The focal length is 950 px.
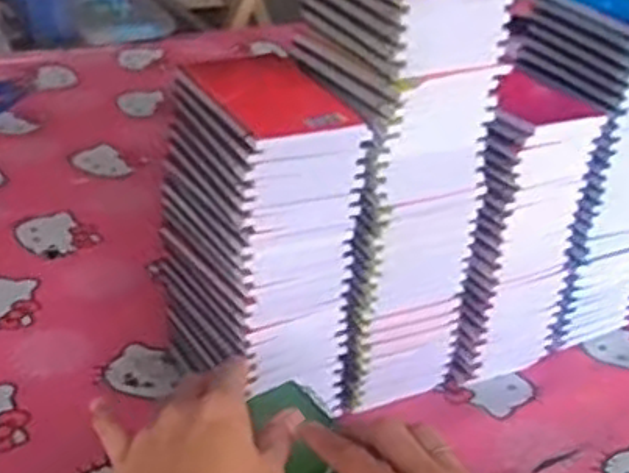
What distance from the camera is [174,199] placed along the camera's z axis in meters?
0.717

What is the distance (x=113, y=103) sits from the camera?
1.238 metres

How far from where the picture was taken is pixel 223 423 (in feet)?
1.576

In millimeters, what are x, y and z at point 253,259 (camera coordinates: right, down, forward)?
(-41, 16, 641)

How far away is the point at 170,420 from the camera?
0.491 metres

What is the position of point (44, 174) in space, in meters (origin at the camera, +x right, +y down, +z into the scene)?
(-0.304, -0.070, 1.071)

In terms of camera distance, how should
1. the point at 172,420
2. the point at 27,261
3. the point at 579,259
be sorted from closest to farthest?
the point at 172,420 < the point at 579,259 < the point at 27,261

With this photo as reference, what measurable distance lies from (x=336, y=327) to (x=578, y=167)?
0.237 metres

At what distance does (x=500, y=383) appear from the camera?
82.2 cm

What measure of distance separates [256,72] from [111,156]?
1.616ft

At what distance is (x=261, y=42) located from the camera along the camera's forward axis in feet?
4.705

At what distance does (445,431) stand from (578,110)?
0.278 m

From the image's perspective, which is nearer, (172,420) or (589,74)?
(172,420)

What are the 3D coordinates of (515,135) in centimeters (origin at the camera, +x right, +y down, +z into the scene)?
(14.8, -7.5, 69.9)

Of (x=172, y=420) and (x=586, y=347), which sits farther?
(x=586, y=347)

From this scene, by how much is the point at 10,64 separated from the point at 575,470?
93.5 centimetres

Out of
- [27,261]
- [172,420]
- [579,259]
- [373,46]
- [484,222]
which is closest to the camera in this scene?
[172,420]

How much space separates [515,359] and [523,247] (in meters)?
0.120

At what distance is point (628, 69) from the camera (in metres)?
0.747

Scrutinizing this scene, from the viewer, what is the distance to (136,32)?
2.570m

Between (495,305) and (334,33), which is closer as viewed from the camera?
(334,33)

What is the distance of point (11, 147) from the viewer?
112.7 centimetres

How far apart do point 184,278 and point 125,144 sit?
0.465 m
